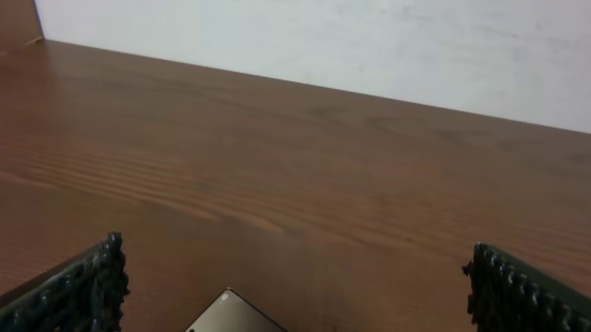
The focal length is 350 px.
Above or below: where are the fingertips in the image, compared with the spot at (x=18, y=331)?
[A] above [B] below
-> [A] above
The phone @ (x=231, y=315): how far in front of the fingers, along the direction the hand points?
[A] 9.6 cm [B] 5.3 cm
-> [A] 9.6 cm
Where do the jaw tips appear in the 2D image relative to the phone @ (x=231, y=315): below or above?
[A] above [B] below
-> [A] above
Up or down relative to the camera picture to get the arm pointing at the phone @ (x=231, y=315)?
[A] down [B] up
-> [A] down
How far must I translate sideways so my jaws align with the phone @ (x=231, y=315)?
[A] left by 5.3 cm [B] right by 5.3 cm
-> [A] left by 5.3 cm
